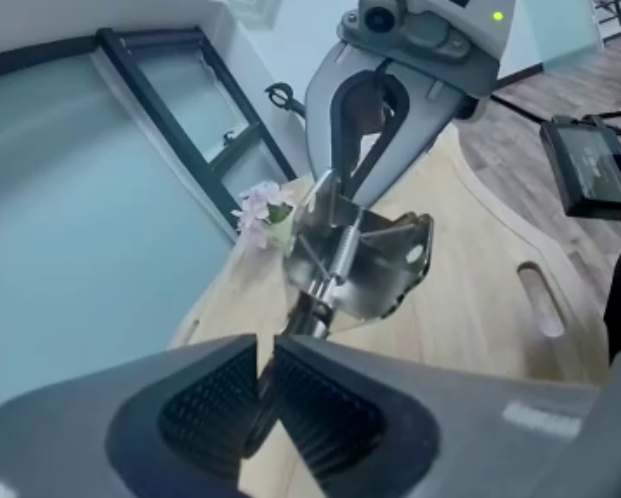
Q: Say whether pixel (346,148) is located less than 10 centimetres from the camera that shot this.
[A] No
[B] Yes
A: [A]
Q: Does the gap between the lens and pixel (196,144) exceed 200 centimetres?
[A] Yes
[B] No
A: [B]
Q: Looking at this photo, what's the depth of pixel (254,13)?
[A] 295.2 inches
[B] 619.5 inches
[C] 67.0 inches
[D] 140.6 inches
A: [C]
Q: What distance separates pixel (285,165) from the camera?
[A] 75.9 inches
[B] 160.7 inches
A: [A]
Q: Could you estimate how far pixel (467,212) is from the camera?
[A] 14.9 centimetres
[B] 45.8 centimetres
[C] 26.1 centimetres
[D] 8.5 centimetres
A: [B]
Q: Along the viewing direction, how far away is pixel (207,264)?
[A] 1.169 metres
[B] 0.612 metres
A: [A]
